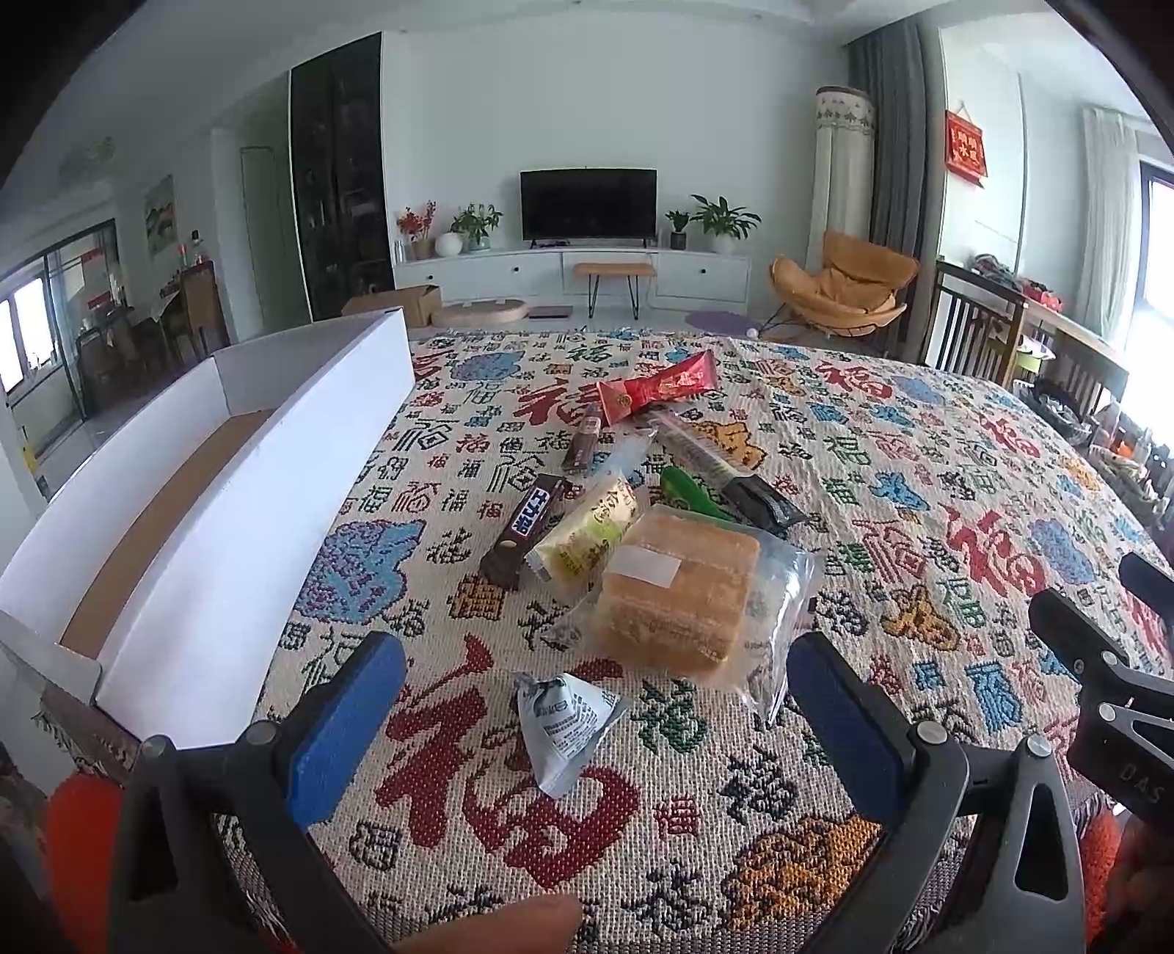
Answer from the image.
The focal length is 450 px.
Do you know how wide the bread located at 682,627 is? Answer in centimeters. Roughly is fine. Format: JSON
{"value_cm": 7}
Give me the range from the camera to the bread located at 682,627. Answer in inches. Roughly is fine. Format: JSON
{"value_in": 7}
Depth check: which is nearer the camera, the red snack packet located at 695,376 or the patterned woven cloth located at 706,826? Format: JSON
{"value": "patterned woven cloth"}
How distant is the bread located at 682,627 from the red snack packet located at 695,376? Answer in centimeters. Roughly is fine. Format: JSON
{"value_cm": 29}
